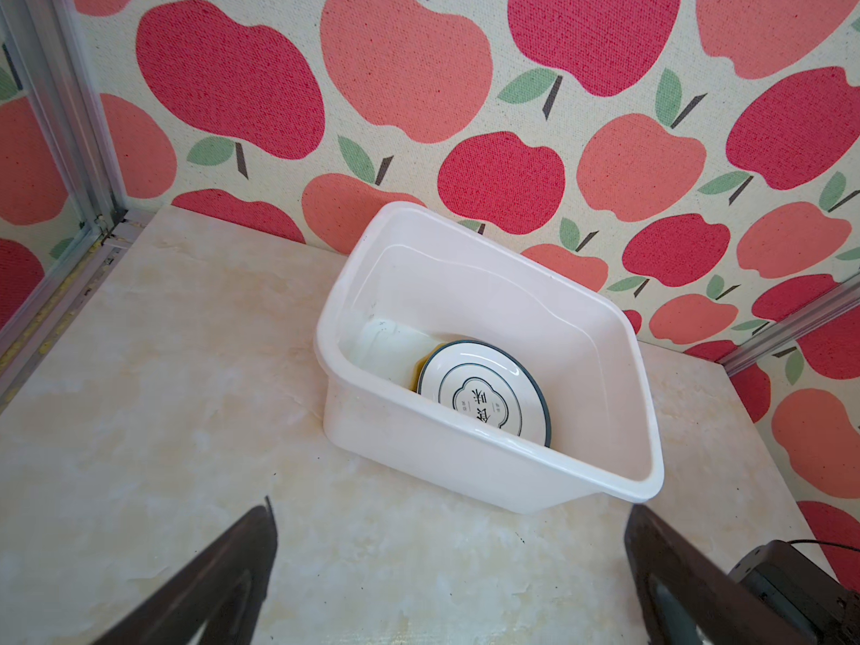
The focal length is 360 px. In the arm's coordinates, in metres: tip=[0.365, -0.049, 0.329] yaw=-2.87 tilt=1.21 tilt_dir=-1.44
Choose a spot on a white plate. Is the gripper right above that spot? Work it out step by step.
White plate: at (473, 377)
Going straight down, the gripper lands at: (316, 617)
Offset right in the picture ~ 0.145 m
Offset up in the picture ~ 0.234 m
Picture right, in the arm's axes = (cos(yaw), sin(yaw)) = (cos(-2.87), sin(-2.87)) = (-0.963, -0.268)
Picture up, in the arm's axes = (-sin(yaw), cos(yaw)) = (0.268, -0.963)
Move = offset right * picture right + offset up * picture up = 0.145 * (-0.963, -0.268) + 0.234 * (0.268, -0.963) = (-0.077, -0.264) m
Goal = tip + move = (0.365, -0.049) + (-0.077, -0.264) = (0.288, -0.313) m
Length of the move = sqrt((-0.077)**2 + (-0.264)**2) = 0.275 m
Lined up (within 0.02 m)? 0.275 >= 0.02, so no
